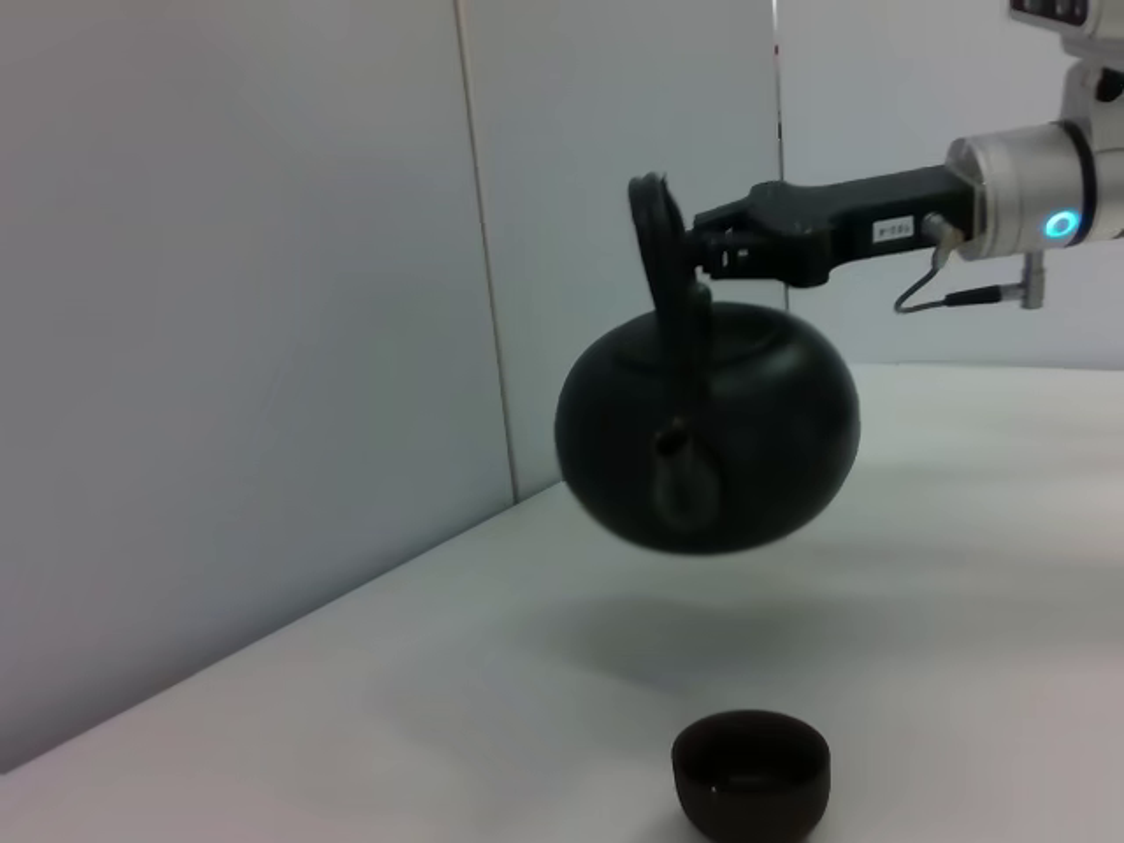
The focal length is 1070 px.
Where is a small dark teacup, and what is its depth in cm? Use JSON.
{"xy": [750, 775], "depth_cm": 37.9}
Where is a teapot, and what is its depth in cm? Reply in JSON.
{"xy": [713, 446], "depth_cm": 39.4}
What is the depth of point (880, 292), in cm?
94.2
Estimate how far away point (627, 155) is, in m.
0.771
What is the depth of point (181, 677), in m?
0.529
